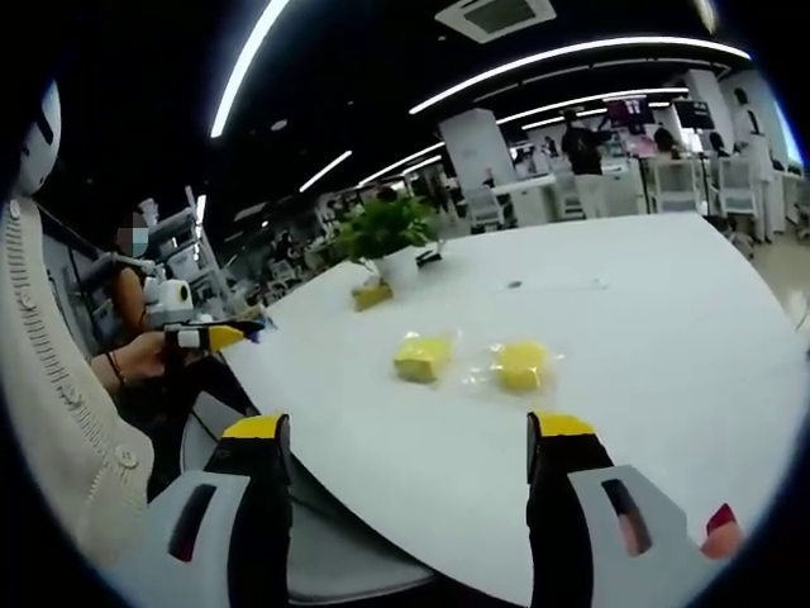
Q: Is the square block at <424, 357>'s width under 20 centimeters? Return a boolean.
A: true
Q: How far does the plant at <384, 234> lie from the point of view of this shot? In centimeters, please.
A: It's roughly 85.5 centimeters from the lens.
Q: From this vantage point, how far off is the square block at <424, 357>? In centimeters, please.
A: Approximately 43.9 centimeters.
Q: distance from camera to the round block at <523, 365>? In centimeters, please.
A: Maybe 33.3 centimeters.
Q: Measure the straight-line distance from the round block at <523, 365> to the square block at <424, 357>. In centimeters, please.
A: I get 16.7 centimeters.
